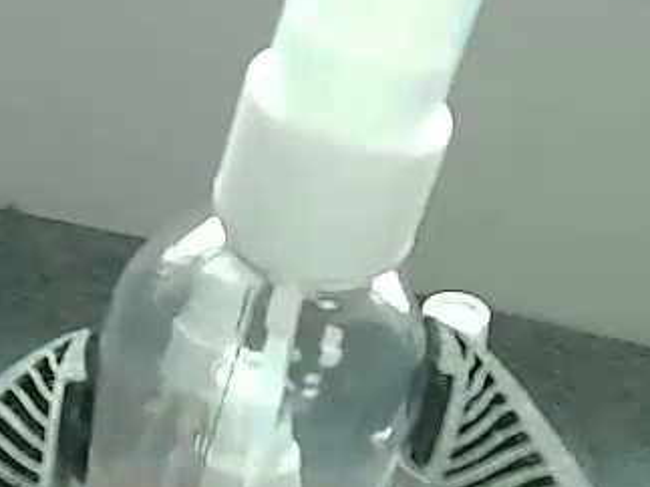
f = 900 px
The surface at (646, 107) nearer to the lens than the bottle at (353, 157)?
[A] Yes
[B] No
B
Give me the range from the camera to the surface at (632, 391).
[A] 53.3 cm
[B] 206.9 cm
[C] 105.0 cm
A
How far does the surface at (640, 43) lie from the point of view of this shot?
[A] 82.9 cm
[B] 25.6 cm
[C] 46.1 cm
C
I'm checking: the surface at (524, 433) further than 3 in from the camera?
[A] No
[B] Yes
B
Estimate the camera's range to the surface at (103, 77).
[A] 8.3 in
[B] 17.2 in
B
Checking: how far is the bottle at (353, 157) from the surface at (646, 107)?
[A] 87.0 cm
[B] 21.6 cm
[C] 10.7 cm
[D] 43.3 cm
D
